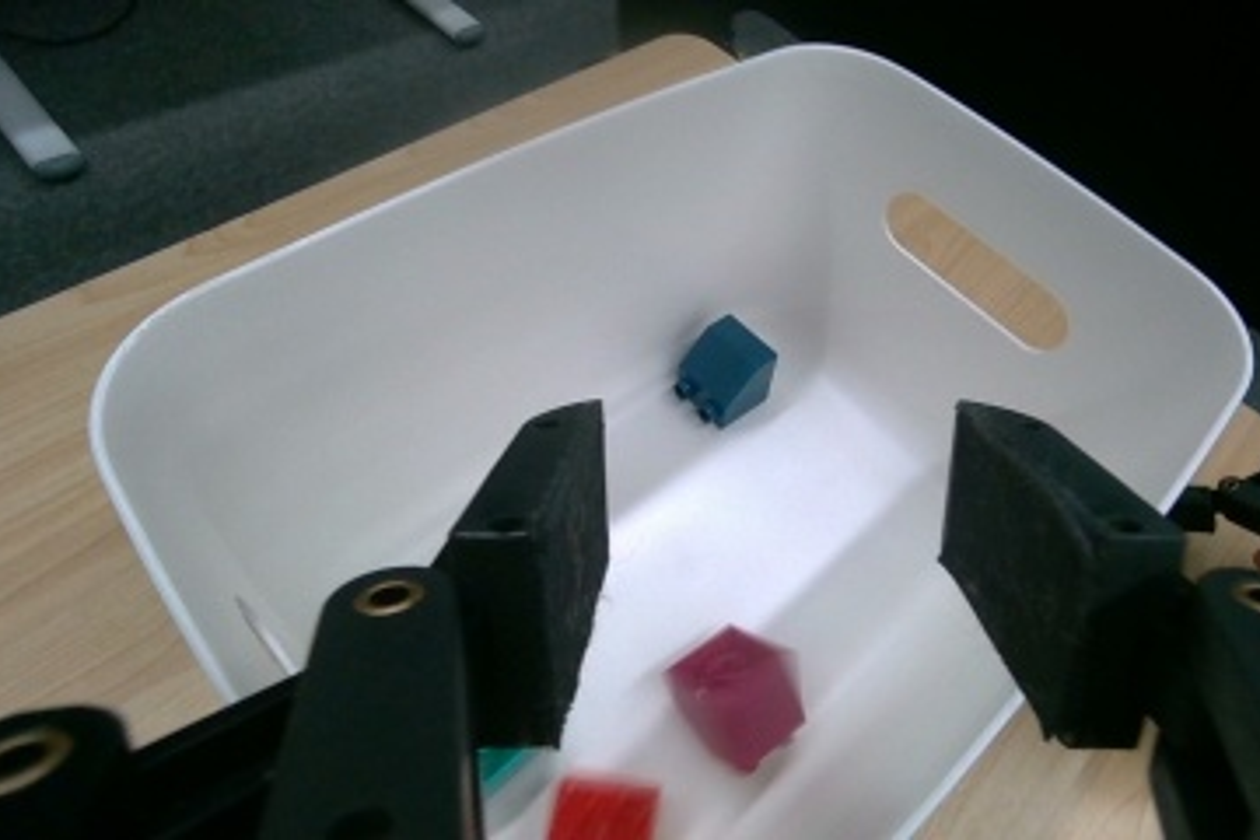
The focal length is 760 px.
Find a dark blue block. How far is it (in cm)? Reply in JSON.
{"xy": [722, 369], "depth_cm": 32.9}
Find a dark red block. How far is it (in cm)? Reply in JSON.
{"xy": [740, 694], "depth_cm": 25.6}
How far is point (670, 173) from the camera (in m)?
0.262
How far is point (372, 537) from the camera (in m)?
0.273
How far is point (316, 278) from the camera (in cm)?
18.6
